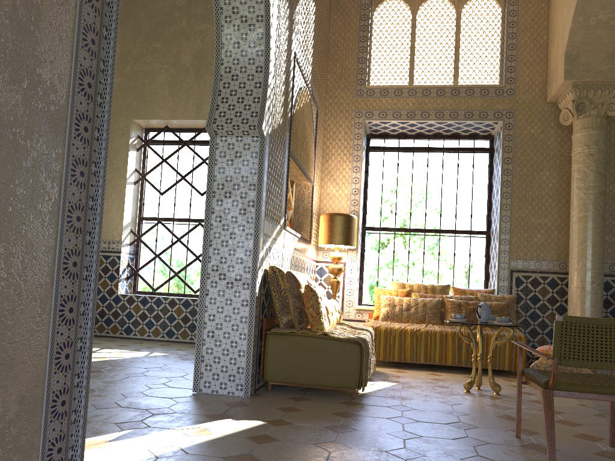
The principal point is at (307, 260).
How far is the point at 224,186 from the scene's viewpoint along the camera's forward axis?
253 inches

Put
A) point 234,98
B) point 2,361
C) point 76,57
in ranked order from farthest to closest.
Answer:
point 234,98
point 76,57
point 2,361

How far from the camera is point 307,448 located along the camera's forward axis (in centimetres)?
434

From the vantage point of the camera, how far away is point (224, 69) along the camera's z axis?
651 cm

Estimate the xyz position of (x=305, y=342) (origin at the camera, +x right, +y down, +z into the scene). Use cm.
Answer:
(-2, 101, 652)

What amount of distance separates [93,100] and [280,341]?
4249mm

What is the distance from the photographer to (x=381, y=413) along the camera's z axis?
5.80 metres

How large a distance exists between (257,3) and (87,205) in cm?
449

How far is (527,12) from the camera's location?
35.8ft

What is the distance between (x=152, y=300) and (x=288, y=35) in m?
6.68

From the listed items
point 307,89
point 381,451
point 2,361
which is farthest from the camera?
point 307,89

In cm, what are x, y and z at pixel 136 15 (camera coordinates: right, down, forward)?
(-396, -568, 1232)

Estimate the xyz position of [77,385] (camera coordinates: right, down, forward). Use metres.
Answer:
(-1.22, 0.67, 2.83)

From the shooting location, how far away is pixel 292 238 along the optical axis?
27.7 feet

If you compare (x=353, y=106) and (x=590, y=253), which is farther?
(x=353, y=106)

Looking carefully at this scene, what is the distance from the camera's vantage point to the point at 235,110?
6.38 meters

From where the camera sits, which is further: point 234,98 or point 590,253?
point 590,253

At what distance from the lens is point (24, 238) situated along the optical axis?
2.38 m

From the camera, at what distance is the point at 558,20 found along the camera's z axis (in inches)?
400

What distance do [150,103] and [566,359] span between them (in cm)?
1058

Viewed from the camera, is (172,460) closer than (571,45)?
Yes

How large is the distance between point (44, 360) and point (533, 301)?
9.81 m

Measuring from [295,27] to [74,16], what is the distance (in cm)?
586
